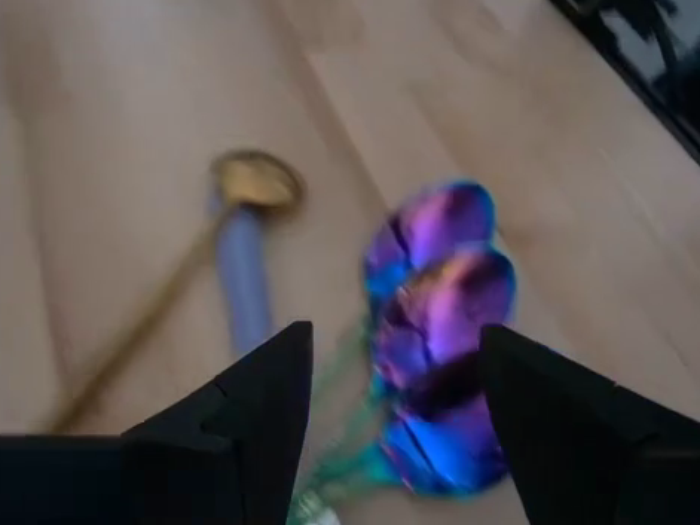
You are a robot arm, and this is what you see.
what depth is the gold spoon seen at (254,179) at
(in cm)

20.7 centimeters

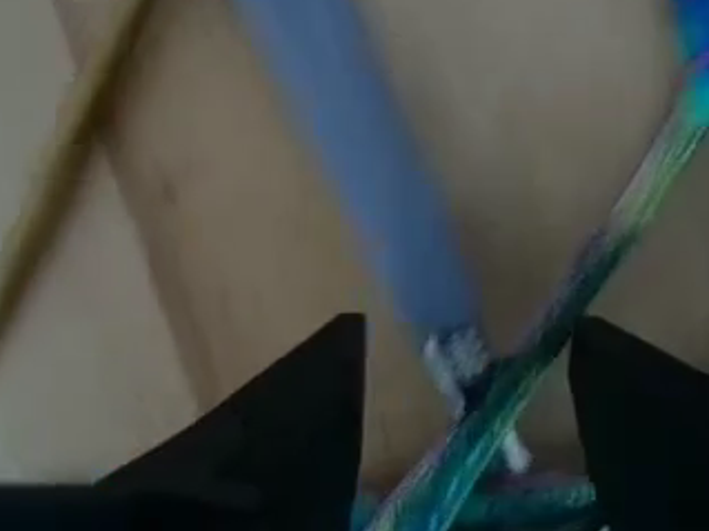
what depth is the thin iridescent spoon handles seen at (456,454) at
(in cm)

12.1 centimeters

